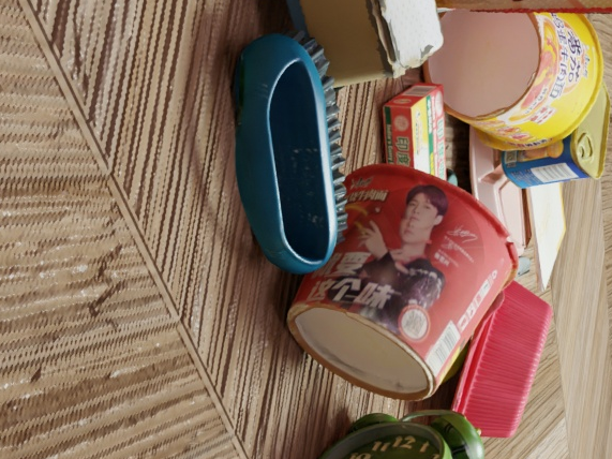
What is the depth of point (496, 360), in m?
0.913
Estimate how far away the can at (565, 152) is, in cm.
92.6
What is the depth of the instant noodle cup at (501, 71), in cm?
84.1
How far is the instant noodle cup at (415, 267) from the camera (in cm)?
65.5
